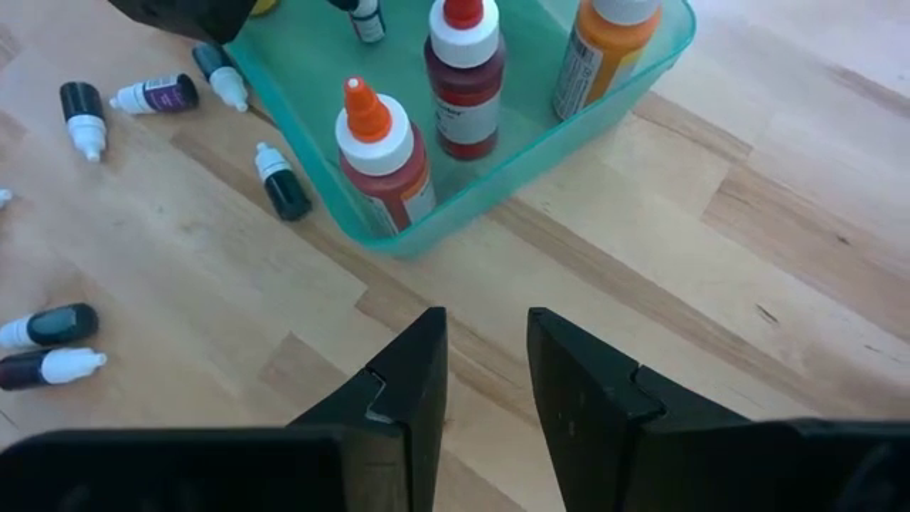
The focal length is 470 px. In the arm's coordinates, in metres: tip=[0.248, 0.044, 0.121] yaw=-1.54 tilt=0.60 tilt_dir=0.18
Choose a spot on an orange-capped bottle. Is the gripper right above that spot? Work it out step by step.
Orange-capped bottle: at (614, 29)
Going straight down, the gripper lands at: (500, 351)
Gap right in the image ≈ 0.052 m
Gap up in the image ≈ 0.129 m
Image right, in the arm's axes = (cos(yaw), sin(yaw)) = (cos(-1.54), sin(-1.54)) = (0.031, -1.000)
Image up, in the arm's axes = (-sin(yaw), cos(yaw)) = (1.000, 0.031)
Move = gap right × image right + gap up × image up = 0.052 × (0.031, -1.000) + 0.129 × (1.000, 0.031) = (0.131, -0.048) m
New position = tip + move = (0.248, 0.044) + (0.131, -0.048) = (0.379, -0.004) m
Distance to move = √(0.131² + (-0.048)²) = 0.140 m
Lined up (within 0.02 m)? 0.140 ≥ 0.02, so no
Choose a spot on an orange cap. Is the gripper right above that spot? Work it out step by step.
Orange cap: at (367, 113)
Going straight down, the gripper lands at: (500, 351)
Gap right in the image ≈ -0.042 m
Gap up in the image ≈ 0.074 m
Image right, in the arm's axes = (cos(yaw), sin(yaw)) = (cos(-1.54), sin(-1.54)) = (0.031, -1.000)
Image up, in the arm's axes = (-sin(yaw), cos(yaw)) = (1.000, 0.031)
Move = gap right × image right + gap up × image up = -0.042 × (0.031, -1.000) + 0.074 × (1.000, 0.031) = (0.073, 0.044) m
New position = tip + move = (0.248, 0.044) + (0.073, 0.044) = (0.321, 0.088) m
Distance to move = √(0.073² + 0.044²) = 0.085 m
Lined up (within 0.02 m)? 0.085 ≥ 0.02, so no
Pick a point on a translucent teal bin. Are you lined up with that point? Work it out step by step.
Translucent teal bin: at (299, 50)
Going straight down, the gripper lands at: (500, 351)
Gap right in the image ≈ -0.120 m
Gap up in the image ≈ 0.184 m
Image right, in the arm's axes = (cos(yaw), sin(yaw)) = (cos(-1.54), sin(-1.54)) = (0.031, -1.000)
Image up, in the arm's axes = (-sin(yaw), cos(yaw)) = (1.000, 0.031)
Move = gap right × image right + gap up × image up = -0.120 × (0.031, -1.000) + 0.184 × (1.000, 0.031) = (0.180, 0.126) m
New position = tip + move = (0.248, 0.044) + (0.180, 0.126) = (0.428, 0.170) m
Distance to move = √(0.180² + 0.126²) = 0.220 m
Lined up (within 0.02 m)? 0.220 ≥ 0.02, so no
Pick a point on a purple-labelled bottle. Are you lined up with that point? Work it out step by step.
Purple-labelled bottle: at (159, 94)
Going straight down, the gripper lands at: (500, 351)
Gap right in the image ≈ -0.193 m
Gap up in the image ≈ 0.145 m
Image right, in the arm's axes = (cos(yaw), sin(yaw)) = (cos(-1.54), sin(-1.54)) = (0.031, -1.000)
Image up, in the arm's axes = (-sin(yaw), cos(yaw)) = (1.000, 0.031)
Move = gap right × image right + gap up × image up = -0.193 × (0.031, -1.000) + 0.145 × (1.000, 0.031) = (0.139, 0.197) m
New position = tip + move = (0.248, 0.044) + (0.139, 0.197) = (0.387, 0.241) m
Distance to move = √(0.139² + 0.197²) = 0.241 m
Lined up (within 0.02 m)? 0.241 ≥ 0.02, so no
